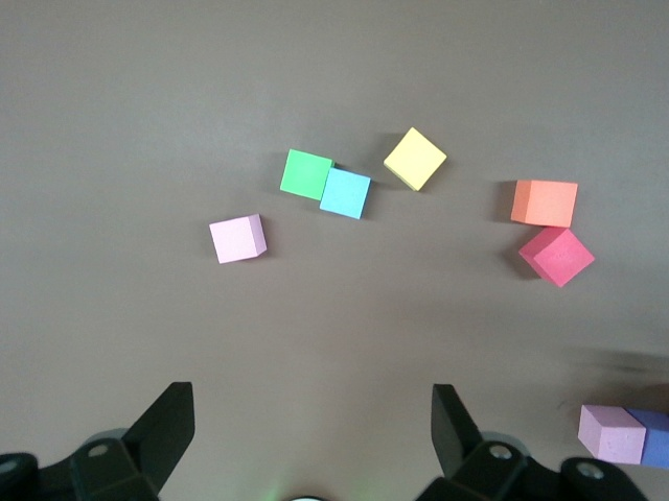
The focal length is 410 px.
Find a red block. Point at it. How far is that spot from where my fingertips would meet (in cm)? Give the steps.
Where the fingertips would meet: pixel (312, 407), depth ~ 16.4 cm
Red block: pixel (556, 255), depth ~ 56.5 cm
Ahead = object depth - fingertip depth = 56.5 - 16.4 = 40.1 cm
Right of the fingertips ~ 31.7 cm
Down from the fingertips ~ -6.2 cm
Total distance = sqrt(ahead**2 + right**2 + down**2) = sqrt(40.1**2 + 31.7**2 + (-6.2)**2) = 51.5 cm
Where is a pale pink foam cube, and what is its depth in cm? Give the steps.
Position in the image: (237, 237)
Edges: (214, 244), (262, 234)
Apparent size = sqrt((262 - 214)**2 + (244 - 234)**2) = 49 px
Physical size ~ 7.3 cm
Distance from the camera = focal length * physical size / apparent size = 410 * 7.3 / 49 = 61.1 cm
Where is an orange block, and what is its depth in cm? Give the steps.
Position in the image: (541, 203)
Edges: (542, 224), (546, 181)
Apparent size = sqrt((546 - 542)**2 + (224 - 181)**2) = 43 px
Physical size ~ 6.0 cm
Distance from the camera = focal length * physical size / apparent size = 410 * 6.0 / 43 = 57.2 cm
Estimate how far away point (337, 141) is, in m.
0.621
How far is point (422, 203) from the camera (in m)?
0.626
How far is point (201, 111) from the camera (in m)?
0.629
